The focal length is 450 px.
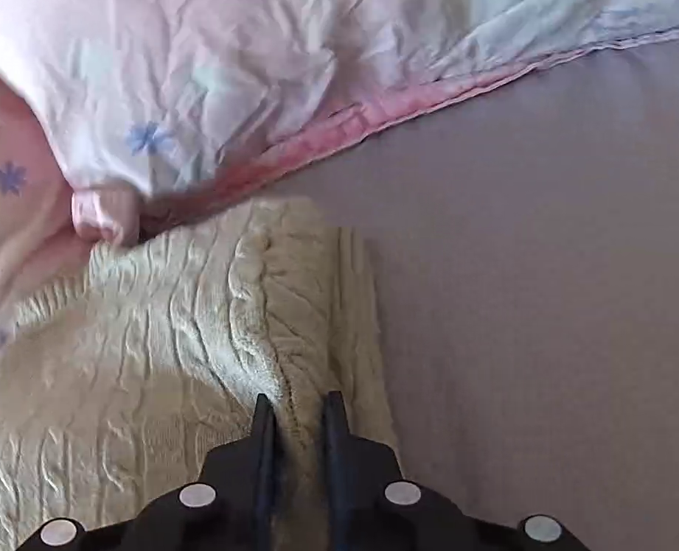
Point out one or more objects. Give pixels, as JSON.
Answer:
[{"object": "cream cable-knit sweater", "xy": [169, 331]}]

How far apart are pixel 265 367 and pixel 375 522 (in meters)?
0.059

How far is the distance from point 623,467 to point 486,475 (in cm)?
4.9

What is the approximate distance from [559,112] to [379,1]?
3.75 inches

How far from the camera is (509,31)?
19.8cm

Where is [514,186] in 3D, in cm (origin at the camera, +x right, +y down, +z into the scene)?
(7.4, -3.8, 18.1)

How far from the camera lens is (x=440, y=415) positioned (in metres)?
0.155

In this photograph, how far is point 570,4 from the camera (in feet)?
0.586

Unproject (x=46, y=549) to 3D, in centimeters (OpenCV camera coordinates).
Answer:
(-5.1, 4.9, 5.8)

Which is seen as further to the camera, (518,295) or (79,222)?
(79,222)

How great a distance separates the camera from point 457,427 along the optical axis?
0.496 ft

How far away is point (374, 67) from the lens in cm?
21.1

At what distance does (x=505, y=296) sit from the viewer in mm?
164

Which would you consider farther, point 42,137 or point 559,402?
point 42,137

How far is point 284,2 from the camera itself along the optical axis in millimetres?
166

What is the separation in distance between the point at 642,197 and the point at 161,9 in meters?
0.213

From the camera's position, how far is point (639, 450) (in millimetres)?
121
